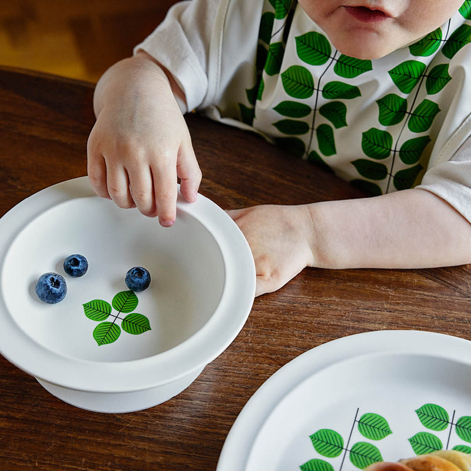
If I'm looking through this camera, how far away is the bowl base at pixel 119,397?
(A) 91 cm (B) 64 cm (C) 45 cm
C
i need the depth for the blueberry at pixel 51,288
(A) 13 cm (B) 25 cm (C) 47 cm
C
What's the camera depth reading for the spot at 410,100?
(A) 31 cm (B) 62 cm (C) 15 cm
B
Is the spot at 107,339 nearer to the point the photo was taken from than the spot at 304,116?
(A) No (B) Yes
B
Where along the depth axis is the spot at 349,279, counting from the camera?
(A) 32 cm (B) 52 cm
B
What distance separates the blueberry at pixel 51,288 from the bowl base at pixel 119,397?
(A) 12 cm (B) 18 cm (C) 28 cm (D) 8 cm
D
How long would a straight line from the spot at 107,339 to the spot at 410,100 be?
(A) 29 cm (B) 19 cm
A
